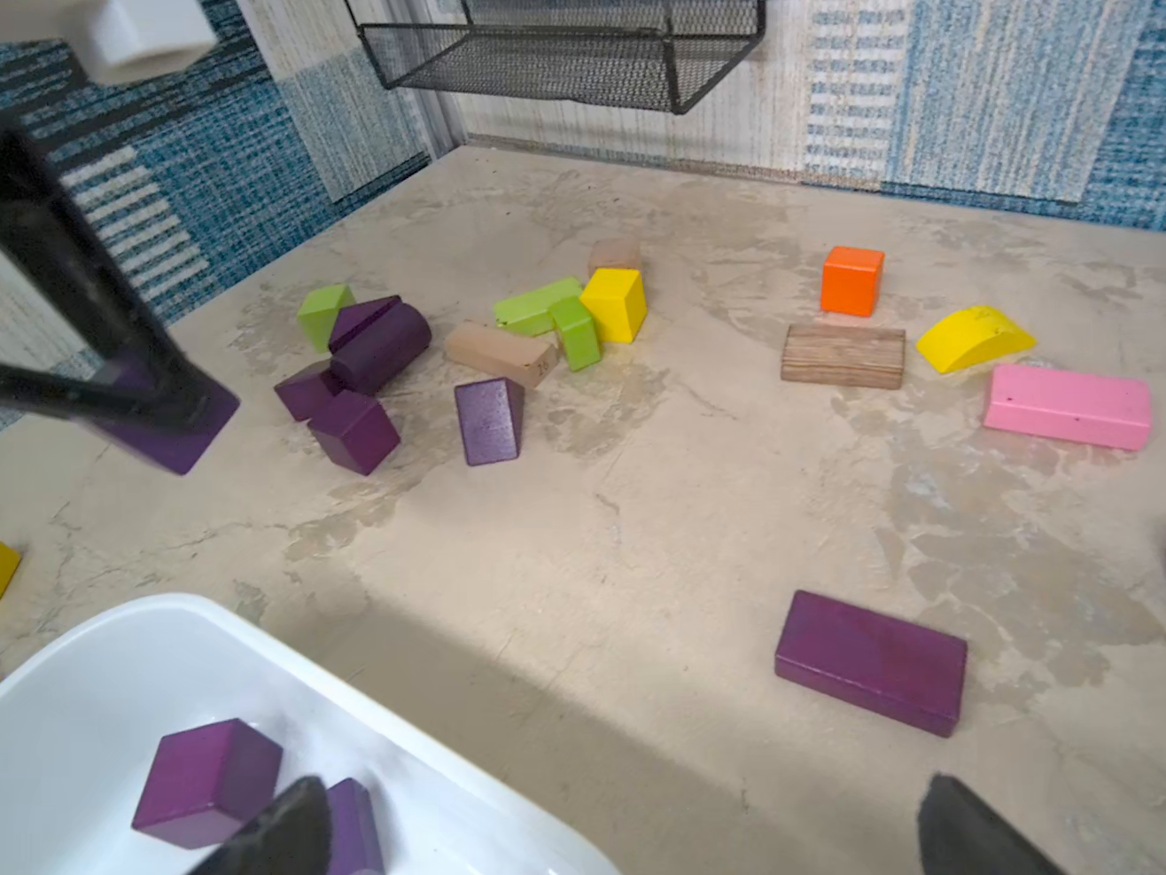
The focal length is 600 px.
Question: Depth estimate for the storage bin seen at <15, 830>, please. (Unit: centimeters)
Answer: 20cm

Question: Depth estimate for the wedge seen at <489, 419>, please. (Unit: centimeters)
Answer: 32cm

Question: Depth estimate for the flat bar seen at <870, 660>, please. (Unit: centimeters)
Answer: 21cm

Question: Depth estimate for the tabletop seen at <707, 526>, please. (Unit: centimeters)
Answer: 27cm

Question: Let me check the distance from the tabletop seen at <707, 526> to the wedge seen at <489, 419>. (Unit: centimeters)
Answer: 13cm

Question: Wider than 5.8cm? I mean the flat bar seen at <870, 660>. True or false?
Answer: false

